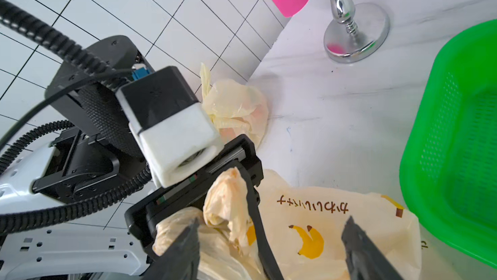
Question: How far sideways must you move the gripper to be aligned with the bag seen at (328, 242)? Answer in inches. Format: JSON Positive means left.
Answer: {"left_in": -2.0}

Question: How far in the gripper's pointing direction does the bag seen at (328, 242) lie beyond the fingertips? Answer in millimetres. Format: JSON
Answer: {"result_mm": 71}

